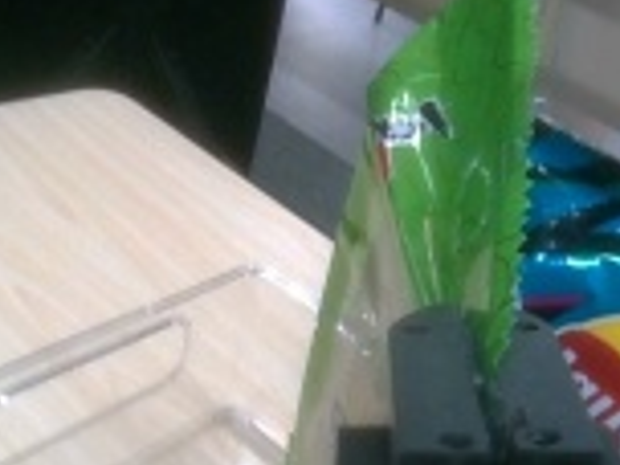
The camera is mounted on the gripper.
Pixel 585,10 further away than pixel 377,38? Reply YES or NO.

NO.

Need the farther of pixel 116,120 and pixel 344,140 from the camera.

pixel 344,140

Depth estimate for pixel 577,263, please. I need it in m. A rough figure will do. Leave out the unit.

0.2

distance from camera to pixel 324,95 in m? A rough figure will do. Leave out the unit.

2.2

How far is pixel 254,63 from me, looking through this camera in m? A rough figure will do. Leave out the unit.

1.4

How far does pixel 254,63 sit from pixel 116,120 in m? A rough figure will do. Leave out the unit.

0.8

